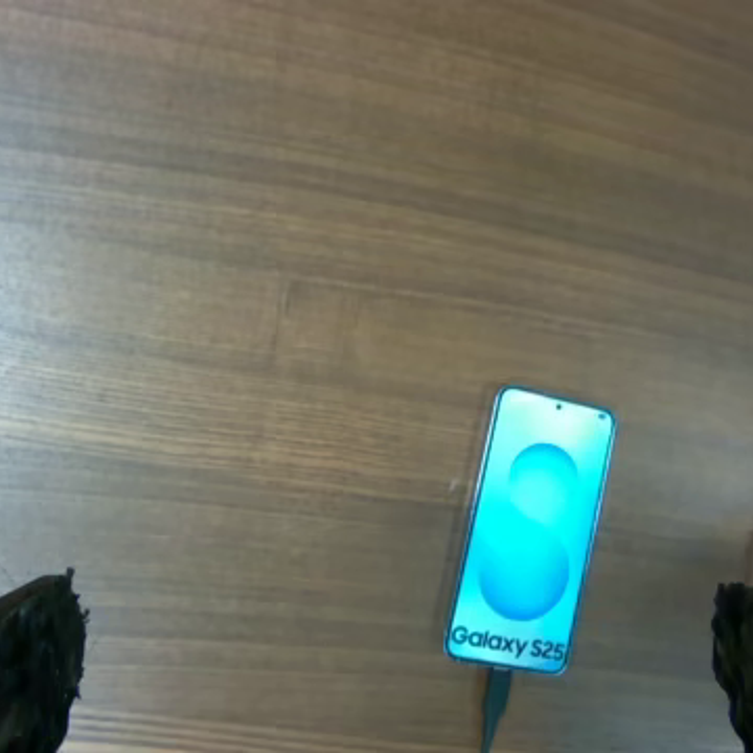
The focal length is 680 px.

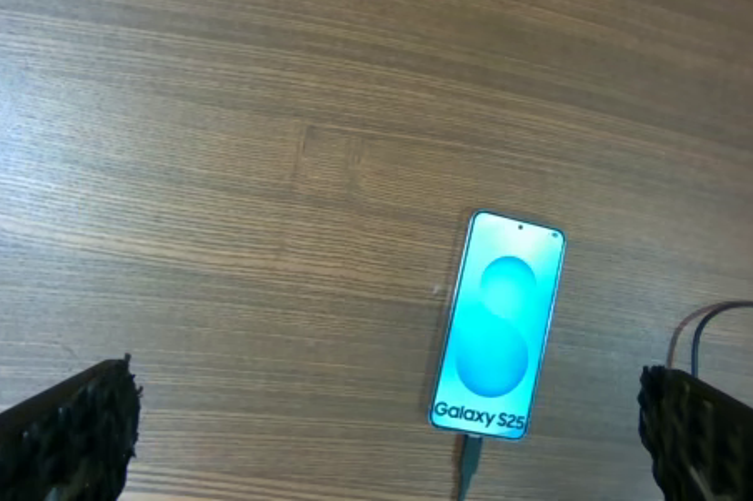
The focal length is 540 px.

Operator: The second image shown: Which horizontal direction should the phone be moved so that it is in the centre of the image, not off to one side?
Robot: left
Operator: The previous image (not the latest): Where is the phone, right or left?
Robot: right
